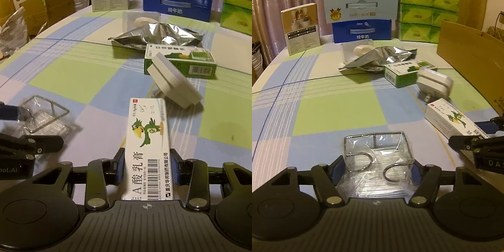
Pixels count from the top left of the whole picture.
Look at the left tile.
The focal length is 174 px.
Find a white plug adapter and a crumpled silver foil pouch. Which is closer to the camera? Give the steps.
White plug adapter: at (174, 83), depth ≈ 18.0 cm
Crumpled silver foil pouch: at (161, 37), depth ≈ 31.7 cm
Depths: 18.0 < 31.7
Closer to the camera: white plug adapter
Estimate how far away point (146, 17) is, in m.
0.351
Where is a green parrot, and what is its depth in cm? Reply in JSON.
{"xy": [148, 142], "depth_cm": 13.9}
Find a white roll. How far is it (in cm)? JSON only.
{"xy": [141, 18], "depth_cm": 34.2}
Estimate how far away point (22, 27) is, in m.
0.844
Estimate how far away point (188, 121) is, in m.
0.209
